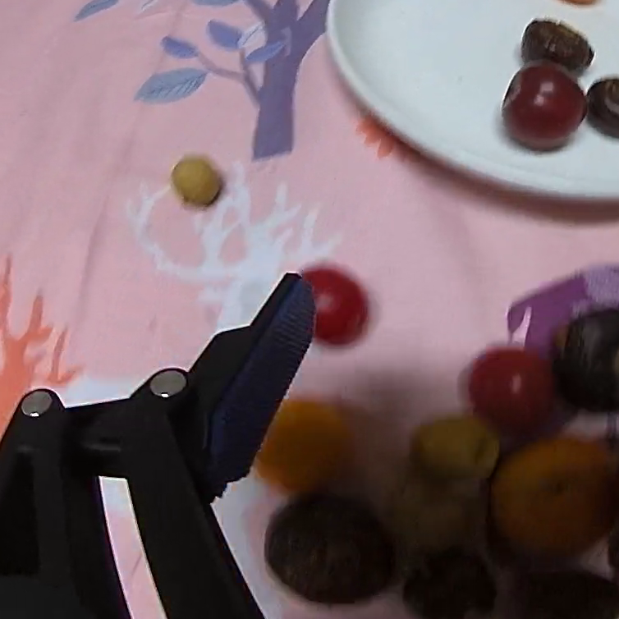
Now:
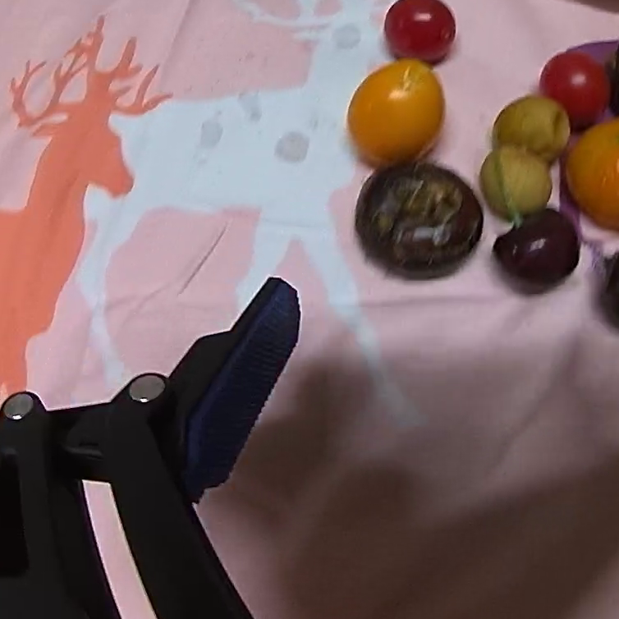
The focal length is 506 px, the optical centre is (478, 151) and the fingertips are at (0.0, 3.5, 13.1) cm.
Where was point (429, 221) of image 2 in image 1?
[331, 577]
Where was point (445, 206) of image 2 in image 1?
[345, 566]
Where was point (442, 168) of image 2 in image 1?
[351, 503]
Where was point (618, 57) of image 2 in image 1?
[569, 337]
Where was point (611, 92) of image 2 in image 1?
[556, 380]
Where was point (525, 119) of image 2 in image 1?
[443, 453]
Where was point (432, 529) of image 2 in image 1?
out of view
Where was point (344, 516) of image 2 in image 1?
out of view
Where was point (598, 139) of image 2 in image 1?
[529, 472]
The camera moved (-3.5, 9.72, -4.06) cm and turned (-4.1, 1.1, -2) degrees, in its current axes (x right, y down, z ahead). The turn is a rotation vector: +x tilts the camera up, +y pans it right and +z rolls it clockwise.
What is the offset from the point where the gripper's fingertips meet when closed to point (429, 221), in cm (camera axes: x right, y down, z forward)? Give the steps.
In image 1: (331, 577)
Lens distortion: too large to triangulate
Depth by eye ≈ 15.7 cm
Right of the camera = (x - centre x) × depth / focal length = (429 - 478) × 15.7 / 506 = -1.5 cm
Down from the camera = (y - centre y) × depth / focal length = (221 - 151) × 15.7 / 506 = 2.2 cm
Offset = (right, down, depth) - fingertips = (-1.5, 2.2, 15.7) - (0.0, 3.5, 13.1) = (-1.5, -1.3, 2.6) cm
Would closing now pinch that exact spot? no
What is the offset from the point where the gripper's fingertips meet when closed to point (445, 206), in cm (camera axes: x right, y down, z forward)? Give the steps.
In image 1: (345, 566)
Lens distortion: too large to triangulate
Depth by eye ≈ 16.0 cm
Right of the camera = (x - centre x) × depth / focal length = (445 - 478) × 16.0 / 506 = -1.0 cm
Down from the camera = (y - centre y) × depth / focal length = (206 - 151) × 16.0 / 506 = 1.7 cm
Offset = (right, down, depth) - fingertips = (-1.0, 1.7, 16.0) - (0.0, 3.5, 13.1) = (-1.0, -1.8, 2.9) cm
Would closing now pinch that exact spot? no
